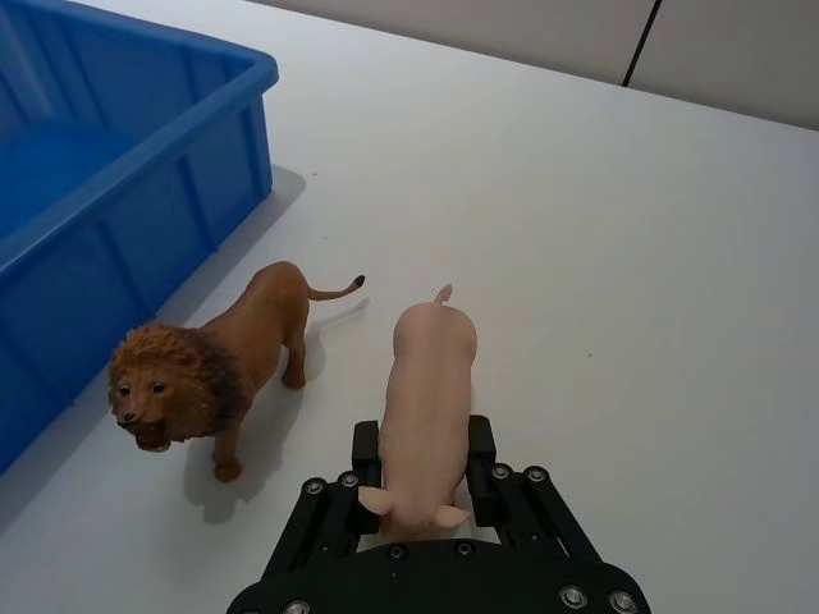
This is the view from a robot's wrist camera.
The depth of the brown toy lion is 5in.
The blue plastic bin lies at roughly 9in from the camera.
